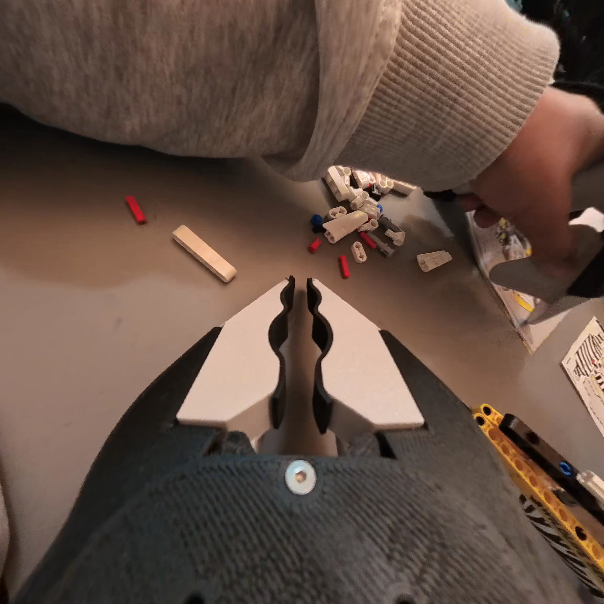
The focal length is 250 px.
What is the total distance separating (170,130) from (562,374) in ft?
1.144

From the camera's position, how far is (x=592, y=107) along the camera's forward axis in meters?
0.124

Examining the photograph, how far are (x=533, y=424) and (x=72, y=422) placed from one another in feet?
0.976

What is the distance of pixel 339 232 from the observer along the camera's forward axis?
175mm

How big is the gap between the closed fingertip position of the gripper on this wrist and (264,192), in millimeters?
67

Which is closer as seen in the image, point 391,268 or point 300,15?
point 300,15

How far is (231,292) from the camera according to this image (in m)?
0.144

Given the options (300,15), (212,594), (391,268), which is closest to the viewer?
(212,594)

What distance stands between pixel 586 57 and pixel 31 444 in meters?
2.219

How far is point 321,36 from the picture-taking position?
0.288 feet

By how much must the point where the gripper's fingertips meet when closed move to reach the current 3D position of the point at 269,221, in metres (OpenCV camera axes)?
(-0.021, -0.038, 0.013)

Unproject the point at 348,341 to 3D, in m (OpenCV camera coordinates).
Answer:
(0.016, 0.014, 0.089)

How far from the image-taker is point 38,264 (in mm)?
116

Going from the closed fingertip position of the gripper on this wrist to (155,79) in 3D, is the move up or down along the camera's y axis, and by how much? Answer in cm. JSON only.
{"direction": "up", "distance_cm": 7.1}

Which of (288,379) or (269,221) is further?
(269,221)

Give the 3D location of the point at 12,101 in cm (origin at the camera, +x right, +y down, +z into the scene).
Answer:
(-11.8, -8.2, 10.3)

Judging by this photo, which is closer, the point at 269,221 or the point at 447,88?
the point at 447,88

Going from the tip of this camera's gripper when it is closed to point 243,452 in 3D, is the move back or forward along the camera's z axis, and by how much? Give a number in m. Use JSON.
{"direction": "back", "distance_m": 0.096}

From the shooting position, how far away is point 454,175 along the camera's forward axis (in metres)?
0.132

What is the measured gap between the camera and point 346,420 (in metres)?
0.069

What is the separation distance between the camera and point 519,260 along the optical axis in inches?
7.24

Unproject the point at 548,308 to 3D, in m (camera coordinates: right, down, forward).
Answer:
(0.187, 0.005, 0.192)

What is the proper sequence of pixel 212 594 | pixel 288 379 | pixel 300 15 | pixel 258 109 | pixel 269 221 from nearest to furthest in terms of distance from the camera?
pixel 212 594, pixel 300 15, pixel 258 109, pixel 288 379, pixel 269 221

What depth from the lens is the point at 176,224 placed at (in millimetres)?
144

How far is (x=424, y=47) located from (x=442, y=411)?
5.02 inches

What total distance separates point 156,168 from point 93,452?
5.79 inches

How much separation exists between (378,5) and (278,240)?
0.107 meters
